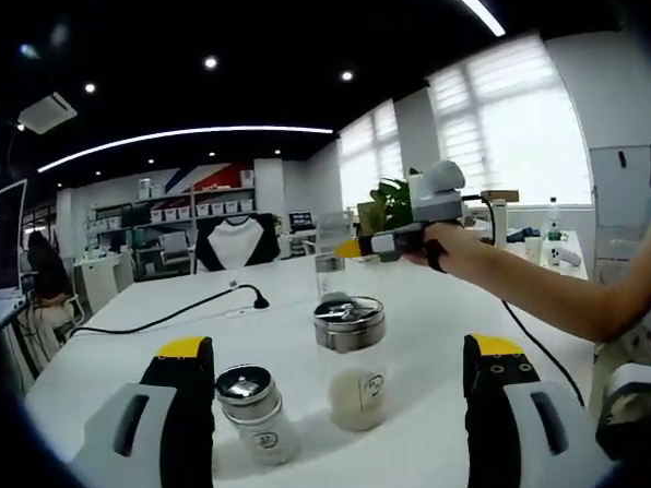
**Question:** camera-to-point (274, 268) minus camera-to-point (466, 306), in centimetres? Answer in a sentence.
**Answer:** It's 59.9 centimetres deeper.

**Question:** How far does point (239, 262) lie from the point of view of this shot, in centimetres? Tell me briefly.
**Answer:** Approximately 114.3 centimetres.

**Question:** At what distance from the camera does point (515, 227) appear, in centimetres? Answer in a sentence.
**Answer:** That's 164.9 centimetres.

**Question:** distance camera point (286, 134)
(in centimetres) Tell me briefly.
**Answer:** Looks like 476.7 centimetres.

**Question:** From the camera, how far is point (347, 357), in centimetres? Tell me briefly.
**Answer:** Approximately 15.1 centimetres.

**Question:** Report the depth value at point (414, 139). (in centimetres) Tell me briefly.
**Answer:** Somewhere near 265.2 centimetres.

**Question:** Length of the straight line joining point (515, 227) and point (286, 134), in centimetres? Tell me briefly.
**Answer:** Just about 475.2 centimetres.

